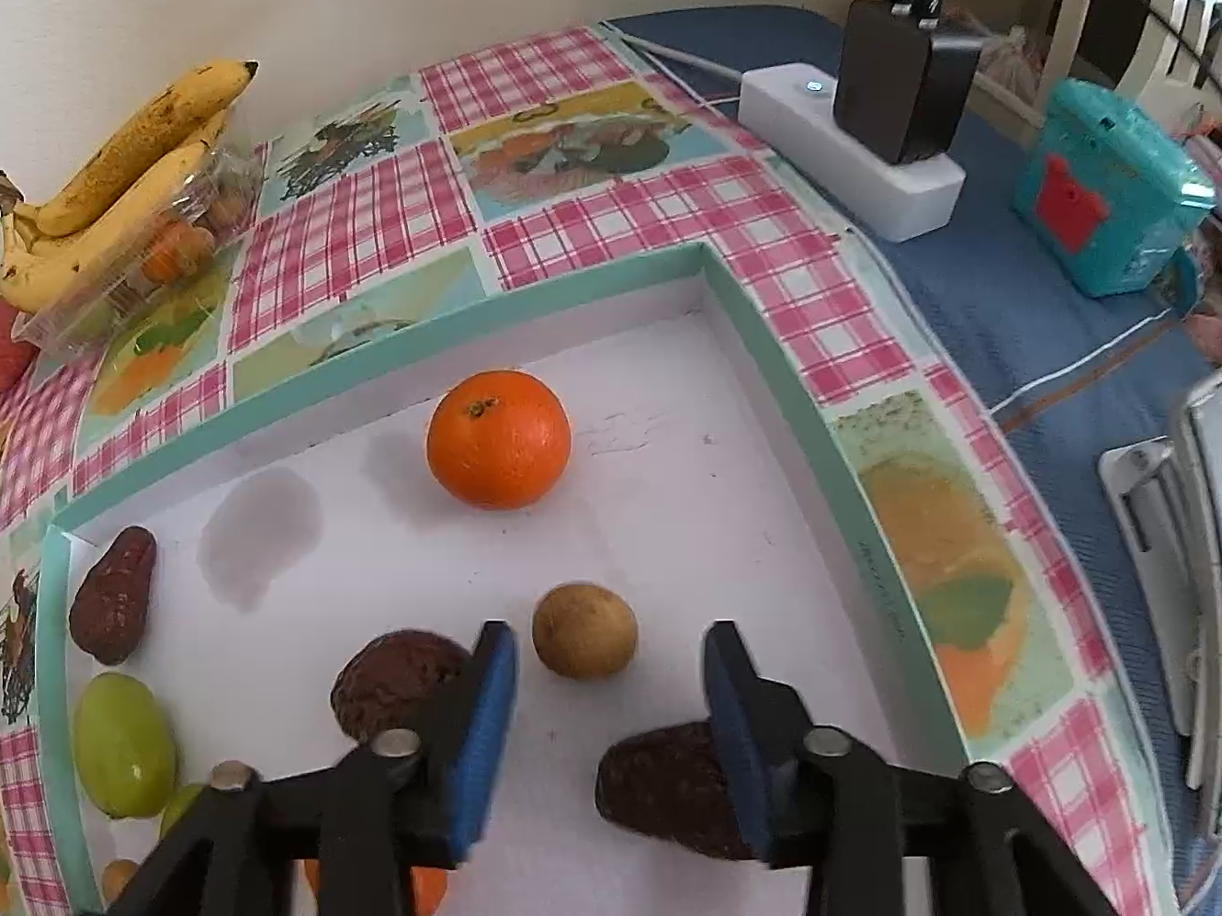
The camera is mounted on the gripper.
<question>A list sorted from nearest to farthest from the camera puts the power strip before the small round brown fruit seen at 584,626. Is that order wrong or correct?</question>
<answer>Wrong</answer>
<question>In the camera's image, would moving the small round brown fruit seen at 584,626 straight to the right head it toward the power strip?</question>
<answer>Yes</answer>
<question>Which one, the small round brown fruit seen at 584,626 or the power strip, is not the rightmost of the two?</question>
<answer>The small round brown fruit</answer>
